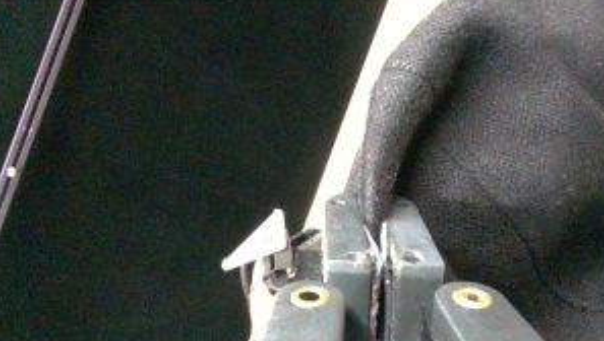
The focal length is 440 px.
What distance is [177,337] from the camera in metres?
1.393

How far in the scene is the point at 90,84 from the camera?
113.6 centimetres

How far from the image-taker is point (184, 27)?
3.920 feet

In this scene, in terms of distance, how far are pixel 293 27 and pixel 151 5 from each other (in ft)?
1.261

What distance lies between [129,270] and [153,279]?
0.243 ft

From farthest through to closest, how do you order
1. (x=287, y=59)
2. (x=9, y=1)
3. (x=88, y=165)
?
(x=287, y=59), (x=88, y=165), (x=9, y=1)

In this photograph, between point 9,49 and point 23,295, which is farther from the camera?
point 23,295

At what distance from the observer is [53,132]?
1126 millimetres

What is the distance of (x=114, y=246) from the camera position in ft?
4.107

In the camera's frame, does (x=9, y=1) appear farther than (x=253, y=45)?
No

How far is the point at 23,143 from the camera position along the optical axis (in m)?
1.070

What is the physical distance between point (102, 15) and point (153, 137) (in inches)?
12.41

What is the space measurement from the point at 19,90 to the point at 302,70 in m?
0.718

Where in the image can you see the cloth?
(548,147)

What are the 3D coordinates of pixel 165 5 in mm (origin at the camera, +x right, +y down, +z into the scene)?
(-343, -418, 1168)

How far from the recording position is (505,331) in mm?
62

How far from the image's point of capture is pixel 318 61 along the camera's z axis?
1353 mm

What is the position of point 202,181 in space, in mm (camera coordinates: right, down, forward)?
(-286, 35, 1302)
